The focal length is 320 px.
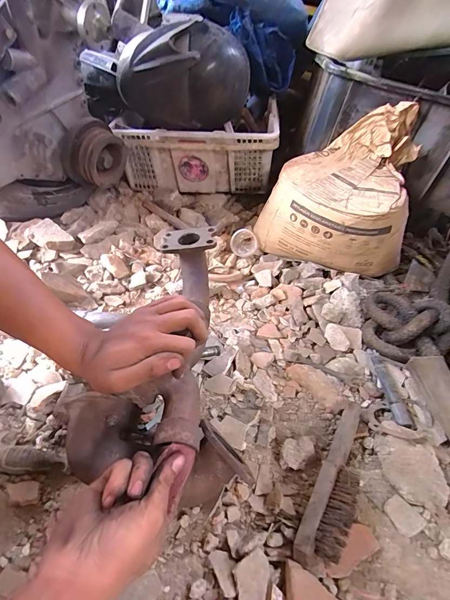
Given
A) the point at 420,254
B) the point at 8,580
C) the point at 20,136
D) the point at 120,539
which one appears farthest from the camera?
the point at 420,254

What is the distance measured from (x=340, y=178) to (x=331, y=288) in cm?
24.5

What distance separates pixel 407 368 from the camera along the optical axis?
566 millimetres

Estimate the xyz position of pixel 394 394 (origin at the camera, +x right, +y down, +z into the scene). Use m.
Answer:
(0.276, 0.154, 0.517)

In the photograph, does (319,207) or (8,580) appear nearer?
(8,580)

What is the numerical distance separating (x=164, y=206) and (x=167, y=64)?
349 mm

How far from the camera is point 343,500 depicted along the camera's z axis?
38.1 cm

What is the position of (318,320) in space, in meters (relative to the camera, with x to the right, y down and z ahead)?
(0.196, 0.042, 0.663)

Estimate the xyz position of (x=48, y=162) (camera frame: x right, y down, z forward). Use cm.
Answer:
(-38.8, -30.3, 70.1)

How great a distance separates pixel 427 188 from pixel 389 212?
346 millimetres

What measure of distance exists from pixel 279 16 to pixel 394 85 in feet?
1.058

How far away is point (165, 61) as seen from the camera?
0.743m

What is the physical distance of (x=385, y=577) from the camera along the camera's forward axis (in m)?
0.359

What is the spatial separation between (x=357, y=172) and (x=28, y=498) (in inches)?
33.05

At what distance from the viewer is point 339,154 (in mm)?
789

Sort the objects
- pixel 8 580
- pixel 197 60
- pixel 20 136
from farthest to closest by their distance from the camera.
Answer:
1. pixel 197 60
2. pixel 20 136
3. pixel 8 580

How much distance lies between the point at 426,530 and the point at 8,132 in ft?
3.055

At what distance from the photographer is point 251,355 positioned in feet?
1.925

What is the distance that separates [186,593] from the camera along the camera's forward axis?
13.12 inches

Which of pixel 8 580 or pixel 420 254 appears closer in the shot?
pixel 8 580

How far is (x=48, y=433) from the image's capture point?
447 millimetres

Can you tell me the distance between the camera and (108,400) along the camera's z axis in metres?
0.374

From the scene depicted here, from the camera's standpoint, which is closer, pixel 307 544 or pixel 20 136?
pixel 307 544
